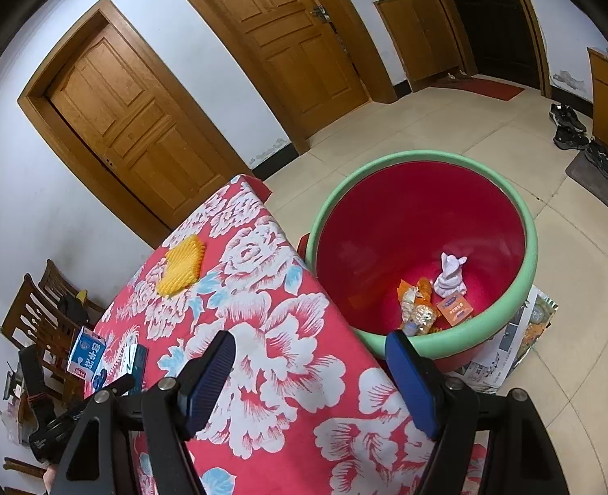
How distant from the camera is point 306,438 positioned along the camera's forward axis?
0.121 meters

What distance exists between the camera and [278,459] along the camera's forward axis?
0.386ft

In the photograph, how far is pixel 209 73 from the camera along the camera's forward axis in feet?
4.033

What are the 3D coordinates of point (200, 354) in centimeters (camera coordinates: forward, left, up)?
(21.6, 10.4, -10.4)

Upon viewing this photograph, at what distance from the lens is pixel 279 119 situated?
1582 millimetres

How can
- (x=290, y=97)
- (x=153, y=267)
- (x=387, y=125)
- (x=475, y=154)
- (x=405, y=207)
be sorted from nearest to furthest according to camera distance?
(x=405, y=207), (x=153, y=267), (x=475, y=154), (x=387, y=125), (x=290, y=97)

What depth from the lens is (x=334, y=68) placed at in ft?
5.566

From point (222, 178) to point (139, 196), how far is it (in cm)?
74.8

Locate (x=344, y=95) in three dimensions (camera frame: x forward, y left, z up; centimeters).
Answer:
(185.6, -33.5, 132.8)

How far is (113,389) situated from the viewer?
183mm

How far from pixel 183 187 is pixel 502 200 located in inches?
81.03

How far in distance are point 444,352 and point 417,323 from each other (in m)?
0.221

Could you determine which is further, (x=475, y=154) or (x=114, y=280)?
(x=114, y=280)

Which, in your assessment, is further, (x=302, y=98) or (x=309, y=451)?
(x=302, y=98)

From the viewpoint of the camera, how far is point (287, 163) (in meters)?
1.783

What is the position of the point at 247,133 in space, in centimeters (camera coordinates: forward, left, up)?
(156.4, 38.9, 79.0)

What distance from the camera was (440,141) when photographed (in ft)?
3.707

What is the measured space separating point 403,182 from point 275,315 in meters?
0.237

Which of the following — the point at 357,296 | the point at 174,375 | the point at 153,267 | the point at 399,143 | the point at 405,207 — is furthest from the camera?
the point at 399,143

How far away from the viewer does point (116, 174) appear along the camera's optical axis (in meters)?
1.544

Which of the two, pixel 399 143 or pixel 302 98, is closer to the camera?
pixel 399 143

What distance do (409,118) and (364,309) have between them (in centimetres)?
157.3

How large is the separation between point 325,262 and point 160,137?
6.109 ft
